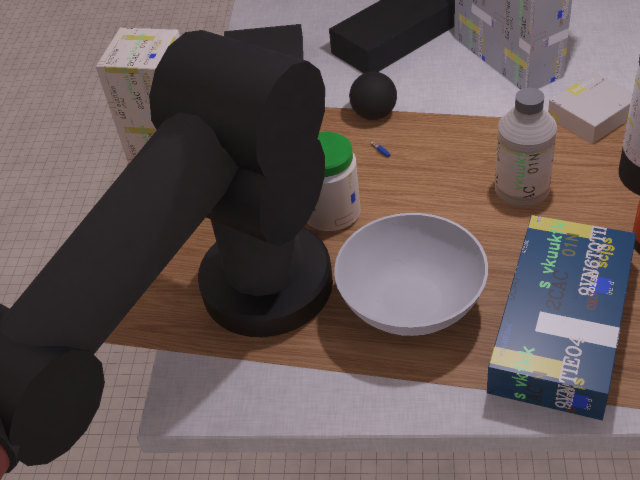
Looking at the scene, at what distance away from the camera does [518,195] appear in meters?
1.023

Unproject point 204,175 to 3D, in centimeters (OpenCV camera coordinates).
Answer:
(-10.0, -5.6, 78.3)

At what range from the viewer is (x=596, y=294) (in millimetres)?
882

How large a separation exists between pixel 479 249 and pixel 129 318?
1.251ft

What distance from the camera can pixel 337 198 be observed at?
3.267 ft

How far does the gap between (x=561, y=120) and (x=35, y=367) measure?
0.699 m

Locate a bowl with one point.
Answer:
(411, 273)

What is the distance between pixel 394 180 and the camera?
1087mm

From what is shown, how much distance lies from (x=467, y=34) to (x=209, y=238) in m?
0.475

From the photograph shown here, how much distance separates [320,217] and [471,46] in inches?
15.46

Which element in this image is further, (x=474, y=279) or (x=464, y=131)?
(x=464, y=131)

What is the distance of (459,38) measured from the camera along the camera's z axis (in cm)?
126.5

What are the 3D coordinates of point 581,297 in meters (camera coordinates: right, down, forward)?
(0.255, 0.056, 0.881)

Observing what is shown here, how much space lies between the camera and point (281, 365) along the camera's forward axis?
915 millimetres

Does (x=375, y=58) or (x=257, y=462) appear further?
(x=257, y=462)

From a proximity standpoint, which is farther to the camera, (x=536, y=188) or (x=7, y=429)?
(x=536, y=188)

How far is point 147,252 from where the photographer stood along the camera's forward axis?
78.3 cm

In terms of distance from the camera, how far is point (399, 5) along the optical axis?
1273mm
